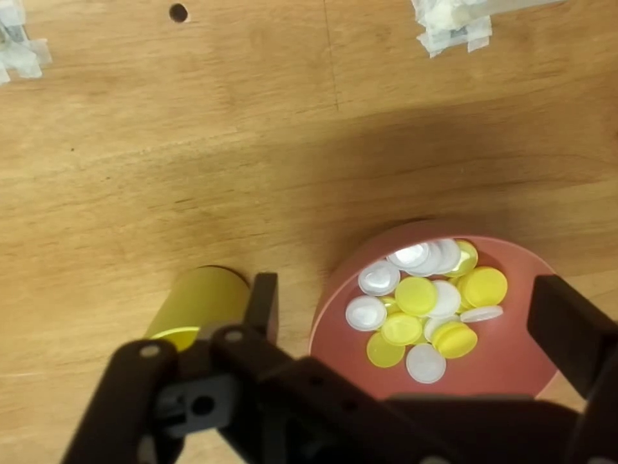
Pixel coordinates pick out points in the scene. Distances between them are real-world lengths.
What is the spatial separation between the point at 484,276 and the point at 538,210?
59mm

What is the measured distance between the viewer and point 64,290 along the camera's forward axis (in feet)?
1.106

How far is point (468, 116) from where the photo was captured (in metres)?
0.295

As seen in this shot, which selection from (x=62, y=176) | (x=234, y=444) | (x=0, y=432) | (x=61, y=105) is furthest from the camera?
(x=0, y=432)

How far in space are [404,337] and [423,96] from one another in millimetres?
178

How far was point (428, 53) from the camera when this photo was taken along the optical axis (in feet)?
0.906

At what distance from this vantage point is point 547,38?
0.276 meters

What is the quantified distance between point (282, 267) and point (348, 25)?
0.164m

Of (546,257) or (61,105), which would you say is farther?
(546,257)

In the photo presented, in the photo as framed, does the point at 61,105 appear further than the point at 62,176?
No

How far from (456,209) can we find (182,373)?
25.6 cm

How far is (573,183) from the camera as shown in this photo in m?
0.320

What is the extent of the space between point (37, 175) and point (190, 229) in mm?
99

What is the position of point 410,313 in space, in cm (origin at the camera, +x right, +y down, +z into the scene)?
(7.5, 6.0, 34.6)

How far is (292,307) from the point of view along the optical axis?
0.355m

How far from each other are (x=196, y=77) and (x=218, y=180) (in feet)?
0.211

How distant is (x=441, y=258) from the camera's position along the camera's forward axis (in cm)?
32.7

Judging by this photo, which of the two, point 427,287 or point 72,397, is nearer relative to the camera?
point 427,287

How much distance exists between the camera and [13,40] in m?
0.260

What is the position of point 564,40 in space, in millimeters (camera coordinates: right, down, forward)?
(150, -112, 277)

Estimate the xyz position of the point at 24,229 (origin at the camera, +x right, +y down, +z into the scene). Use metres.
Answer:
(-0.188, -0.002, 0.314)

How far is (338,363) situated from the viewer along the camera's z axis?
0.352 meters

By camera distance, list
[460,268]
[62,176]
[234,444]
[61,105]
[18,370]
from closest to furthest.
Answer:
1. [234,444]
2. [61,105]
3. [62,176]
4. [460,268]
5. [18,370]
